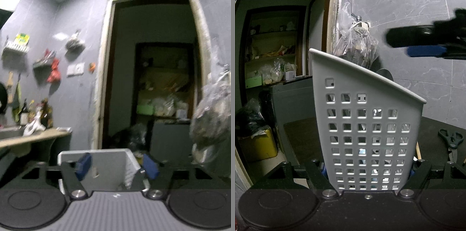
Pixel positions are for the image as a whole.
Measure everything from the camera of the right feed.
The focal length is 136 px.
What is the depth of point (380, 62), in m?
0.635
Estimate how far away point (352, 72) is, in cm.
7.8
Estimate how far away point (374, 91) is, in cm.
8.1
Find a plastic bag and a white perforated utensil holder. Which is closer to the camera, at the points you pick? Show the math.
Plastic bag: pixel (356, 44), depth ≈ 49.1 cm
White perforated utensil holder: pixel (370, 128), depth ≈ 9.0 cm
Depths: 9.0 < 49.1
Closer to the camera: white perforated utensil holder
